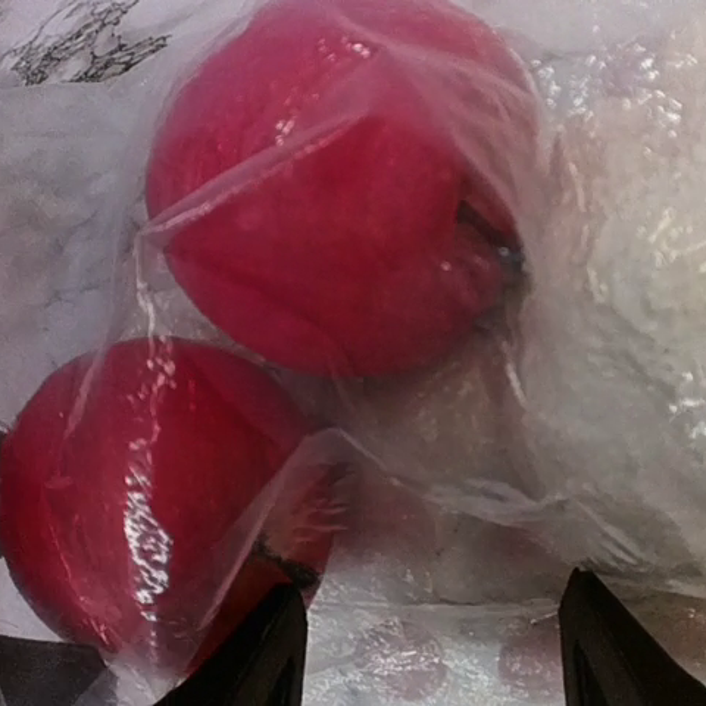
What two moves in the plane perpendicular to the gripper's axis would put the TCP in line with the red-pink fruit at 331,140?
17 mm left, 84 mm up

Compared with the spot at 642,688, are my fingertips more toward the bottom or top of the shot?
top

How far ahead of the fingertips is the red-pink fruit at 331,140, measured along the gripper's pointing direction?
~23 mm

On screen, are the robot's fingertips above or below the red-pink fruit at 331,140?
below

